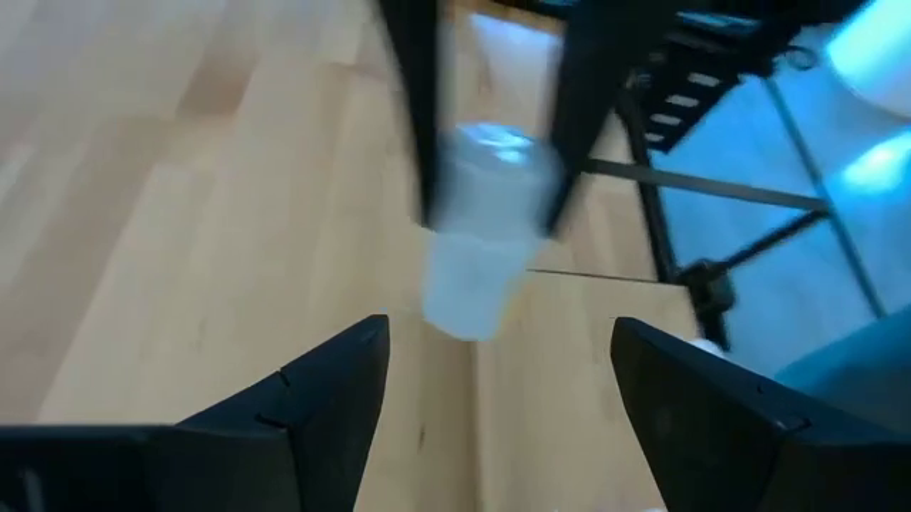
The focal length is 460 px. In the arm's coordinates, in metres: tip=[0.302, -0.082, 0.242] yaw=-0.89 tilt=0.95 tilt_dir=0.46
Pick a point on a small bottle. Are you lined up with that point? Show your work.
Small bottle: at (501, 171)
Going straight down, the gripper lands at: (367, 477)
Error right in the image ≈ -0.003 m
Error up in the image ≈ 0.042 m
Image right, in the arm's axes = (cos(yaw), sin(yaw)) = (cos(-0.89), sin(-0.89)) = (0.629, -0.777)
Image up, in the arm's axes = (-sin(yaw), cos(yaw)) = (0.777, 0.629)
Move = error right × image right + error up × image up = -0.003 × (0.629, -0.777) + 0.042 × (0.777, 0.629) = (0.031, 0.029) m
Goal = tip + move = (0.302, -0.082) + (0.031, 0.029) = (0.333, -0.053) m
Distance to move = √(0.031² + 0.029²) = 0.042 m
Lined up (within 0.02 m)? 0.042 ≥ 0.02, so no
